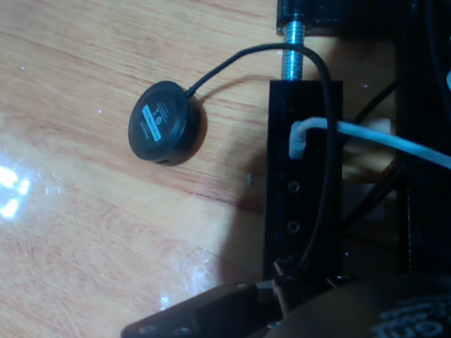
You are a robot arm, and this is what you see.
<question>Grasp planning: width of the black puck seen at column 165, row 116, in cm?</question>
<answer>Something like 5.4 cm.</answer>
